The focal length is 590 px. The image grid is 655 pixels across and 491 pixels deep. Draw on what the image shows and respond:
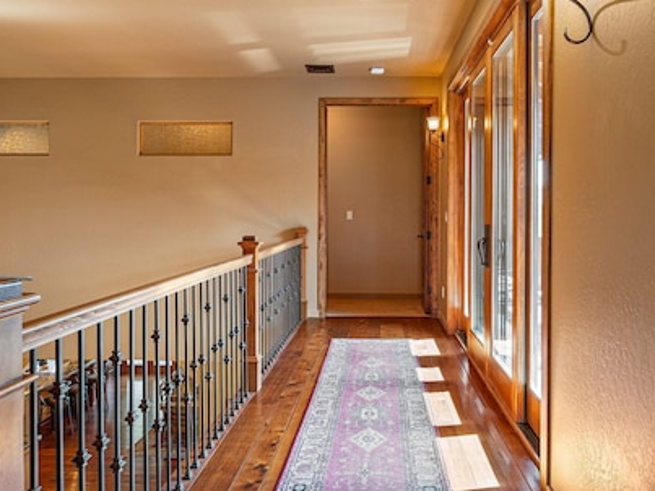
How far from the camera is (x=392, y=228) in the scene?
309 inches

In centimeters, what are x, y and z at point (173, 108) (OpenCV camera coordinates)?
(-165, -148, 637)

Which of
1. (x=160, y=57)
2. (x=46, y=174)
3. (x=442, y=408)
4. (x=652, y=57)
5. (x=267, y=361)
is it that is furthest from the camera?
(x=46, y=174)

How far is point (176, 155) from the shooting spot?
641cm

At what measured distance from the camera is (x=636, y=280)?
1.47 m

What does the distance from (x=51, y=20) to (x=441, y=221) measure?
3893mm

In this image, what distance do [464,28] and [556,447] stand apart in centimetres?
333

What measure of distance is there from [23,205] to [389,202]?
4.29 metres

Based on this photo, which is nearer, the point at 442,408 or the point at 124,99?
the point at 442,408

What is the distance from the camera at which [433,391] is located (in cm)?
372

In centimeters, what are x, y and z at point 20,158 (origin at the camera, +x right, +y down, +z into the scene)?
(-329, -95, 652)

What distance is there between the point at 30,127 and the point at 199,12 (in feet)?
10.8

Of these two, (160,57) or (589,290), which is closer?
(589,290)

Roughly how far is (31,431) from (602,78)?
1828 millimetres

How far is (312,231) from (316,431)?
11.3ft

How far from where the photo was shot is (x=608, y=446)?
167 cm

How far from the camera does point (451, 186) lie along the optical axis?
5.24m

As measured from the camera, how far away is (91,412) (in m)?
6.70

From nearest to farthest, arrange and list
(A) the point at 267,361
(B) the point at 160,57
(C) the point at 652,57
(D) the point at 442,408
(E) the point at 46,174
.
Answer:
(C) the point at 652,57 < (D) the point at 442,408 < (A) the point at 267,361 < (B) the point at 160,57 < (E) the point at 46,174

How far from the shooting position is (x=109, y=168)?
6451mm

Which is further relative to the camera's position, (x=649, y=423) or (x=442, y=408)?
(x=442, y=408)

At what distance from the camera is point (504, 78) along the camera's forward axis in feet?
11.0

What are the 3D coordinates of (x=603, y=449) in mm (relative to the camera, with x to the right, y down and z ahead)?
(817, 602, 1706)
